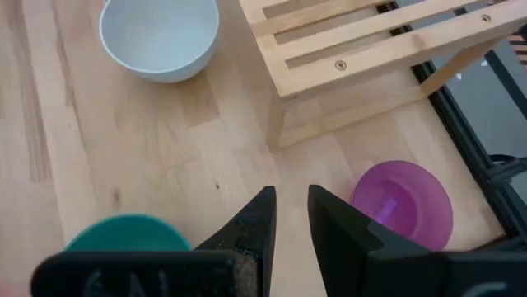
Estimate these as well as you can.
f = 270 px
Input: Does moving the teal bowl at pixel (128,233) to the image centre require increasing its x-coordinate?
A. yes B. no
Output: A.
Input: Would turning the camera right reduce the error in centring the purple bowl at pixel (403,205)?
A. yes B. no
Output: A.
